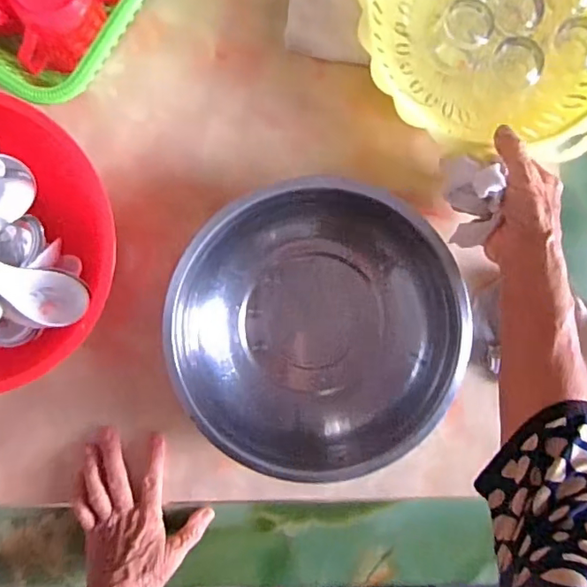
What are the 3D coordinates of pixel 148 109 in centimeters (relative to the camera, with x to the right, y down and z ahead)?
(-14.0, -17.8, 51.7)

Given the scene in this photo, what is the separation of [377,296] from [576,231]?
0.734 feet

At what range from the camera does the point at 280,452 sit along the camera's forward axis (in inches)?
19.51

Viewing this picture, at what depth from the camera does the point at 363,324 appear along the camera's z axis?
0.520 m

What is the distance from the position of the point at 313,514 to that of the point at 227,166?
35.7cm

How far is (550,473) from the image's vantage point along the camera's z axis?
337 millimetres

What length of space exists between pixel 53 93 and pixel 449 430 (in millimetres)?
477

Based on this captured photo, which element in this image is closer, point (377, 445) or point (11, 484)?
point (377, 445)

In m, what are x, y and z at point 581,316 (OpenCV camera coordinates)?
(0.284, 0.023, 0.529)

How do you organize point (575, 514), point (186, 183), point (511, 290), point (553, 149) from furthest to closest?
point (186, 183)
point (553, 149)
point (511, 290)
point (575, 514)

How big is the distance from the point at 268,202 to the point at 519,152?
0.213 metres

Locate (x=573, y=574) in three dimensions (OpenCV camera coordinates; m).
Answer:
(0.150, 0.151, 0.287)

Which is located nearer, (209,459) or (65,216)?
(65,216)

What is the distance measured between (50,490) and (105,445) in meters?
0.090

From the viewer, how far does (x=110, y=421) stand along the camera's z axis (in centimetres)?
55.1

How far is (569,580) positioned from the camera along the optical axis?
0.285m

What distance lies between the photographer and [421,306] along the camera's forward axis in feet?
1.607

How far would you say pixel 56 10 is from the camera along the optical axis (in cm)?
43.2

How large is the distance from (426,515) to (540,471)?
235 millimetres

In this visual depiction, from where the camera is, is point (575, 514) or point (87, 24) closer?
point (575, 514)

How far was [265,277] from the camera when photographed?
0.520 metres

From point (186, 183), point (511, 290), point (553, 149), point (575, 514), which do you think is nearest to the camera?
point (575, 514)

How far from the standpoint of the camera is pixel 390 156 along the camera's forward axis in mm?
519
